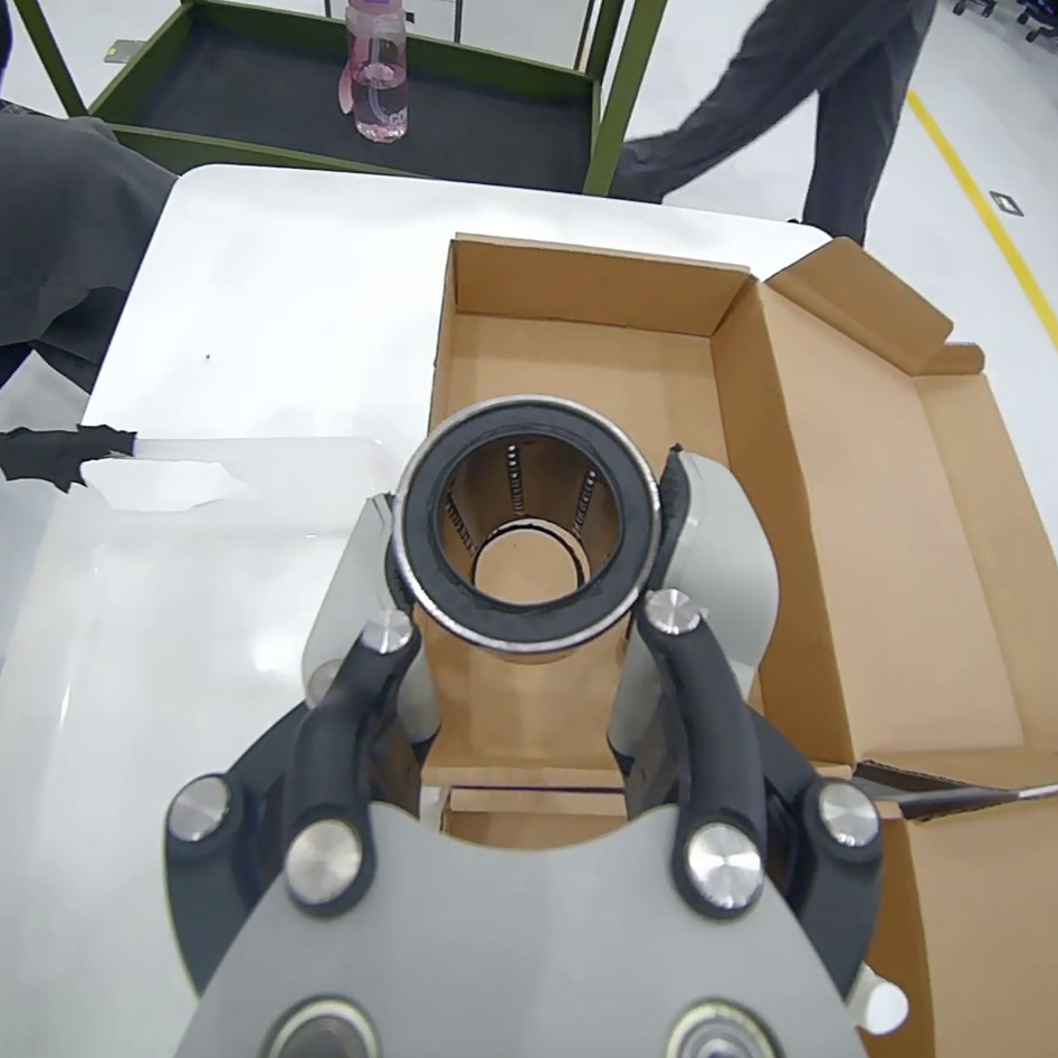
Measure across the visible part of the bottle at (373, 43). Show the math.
Physical size: about 7.0 cm
Edge pixels: (350, 43), (404, 43)
Size in the image = 404 - 350 = 54 px
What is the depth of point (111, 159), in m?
0.403
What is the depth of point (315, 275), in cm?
40.4
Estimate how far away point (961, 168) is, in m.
1.819
